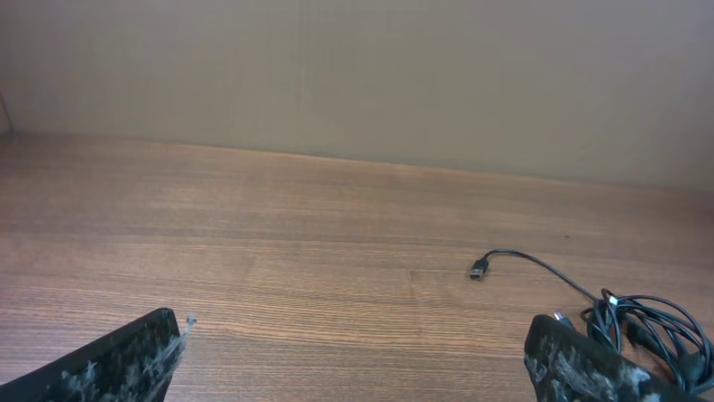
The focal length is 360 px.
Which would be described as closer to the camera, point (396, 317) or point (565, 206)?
point (396, 317)

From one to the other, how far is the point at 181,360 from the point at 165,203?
0.235 m

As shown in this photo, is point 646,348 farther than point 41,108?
No

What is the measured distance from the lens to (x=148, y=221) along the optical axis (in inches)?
16.05

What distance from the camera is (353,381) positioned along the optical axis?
26.8 cm

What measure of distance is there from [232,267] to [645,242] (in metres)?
0.534

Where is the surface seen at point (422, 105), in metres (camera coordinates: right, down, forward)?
(0.106, -0.158, 0.591)

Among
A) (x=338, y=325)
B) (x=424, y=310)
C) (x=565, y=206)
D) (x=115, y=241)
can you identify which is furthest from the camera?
(x=565, y=206)

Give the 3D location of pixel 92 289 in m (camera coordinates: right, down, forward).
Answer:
(-0.233, 0.077, 0.315)

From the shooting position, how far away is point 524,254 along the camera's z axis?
0.431m

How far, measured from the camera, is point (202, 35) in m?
0.529

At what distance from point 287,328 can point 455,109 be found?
0.447m

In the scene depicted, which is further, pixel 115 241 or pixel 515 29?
pixel 515 29

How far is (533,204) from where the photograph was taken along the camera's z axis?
0.548 m

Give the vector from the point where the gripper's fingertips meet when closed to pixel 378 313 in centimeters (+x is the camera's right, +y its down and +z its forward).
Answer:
(2.0, 6.7, 23.4)

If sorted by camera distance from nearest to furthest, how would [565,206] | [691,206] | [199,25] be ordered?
1. [199,25]
2. [565,206]
3. [691,206]

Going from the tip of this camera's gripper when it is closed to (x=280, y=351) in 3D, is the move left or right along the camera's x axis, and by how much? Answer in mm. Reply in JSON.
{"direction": "left", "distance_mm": 60}

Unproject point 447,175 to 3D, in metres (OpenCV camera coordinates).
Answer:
(0.151, -0.044, 0.607)

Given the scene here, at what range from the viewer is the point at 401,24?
52.9cm

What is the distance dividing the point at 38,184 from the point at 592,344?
0.586 metres

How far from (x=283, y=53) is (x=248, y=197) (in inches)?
9.11

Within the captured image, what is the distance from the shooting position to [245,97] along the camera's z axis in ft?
1.895

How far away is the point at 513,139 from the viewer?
621 mm

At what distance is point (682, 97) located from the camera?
588mm

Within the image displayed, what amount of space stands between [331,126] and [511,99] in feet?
0.974

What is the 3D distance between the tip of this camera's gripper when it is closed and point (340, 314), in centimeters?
23.8

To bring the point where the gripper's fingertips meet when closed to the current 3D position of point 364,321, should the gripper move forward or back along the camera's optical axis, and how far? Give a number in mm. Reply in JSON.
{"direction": "forward", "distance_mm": 224}
